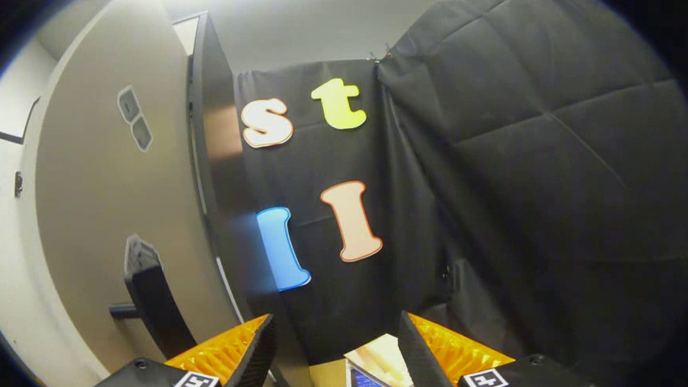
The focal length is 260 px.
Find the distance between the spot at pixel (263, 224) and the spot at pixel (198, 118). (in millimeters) 491 mm
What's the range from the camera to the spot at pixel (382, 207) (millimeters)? 917 mm
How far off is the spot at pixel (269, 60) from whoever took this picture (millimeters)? 967 mm
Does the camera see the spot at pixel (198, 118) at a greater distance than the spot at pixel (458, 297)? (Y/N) N
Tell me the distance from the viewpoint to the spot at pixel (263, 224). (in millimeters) 709 mm
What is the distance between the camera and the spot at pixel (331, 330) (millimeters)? 743 mm
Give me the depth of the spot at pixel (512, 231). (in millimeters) 565 mm
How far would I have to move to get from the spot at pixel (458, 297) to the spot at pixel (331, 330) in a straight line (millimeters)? 509 mm
